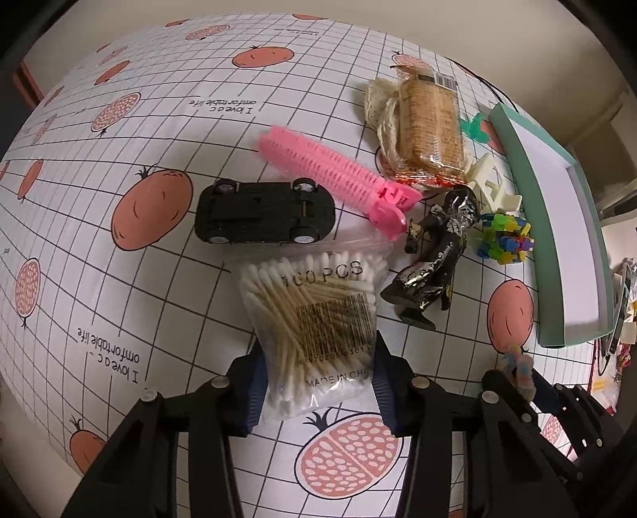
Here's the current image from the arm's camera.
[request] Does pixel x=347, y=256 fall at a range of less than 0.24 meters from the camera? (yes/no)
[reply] Yes.
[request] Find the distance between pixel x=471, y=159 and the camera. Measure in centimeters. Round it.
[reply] 15 centimeters.
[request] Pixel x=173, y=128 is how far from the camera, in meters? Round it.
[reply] 0.15 meters.
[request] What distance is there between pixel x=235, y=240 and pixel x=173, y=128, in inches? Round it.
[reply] 5 inches.
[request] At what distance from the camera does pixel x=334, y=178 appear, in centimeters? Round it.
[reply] 13 centimeters.
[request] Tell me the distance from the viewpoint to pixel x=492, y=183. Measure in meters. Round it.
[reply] 0.15 meters.
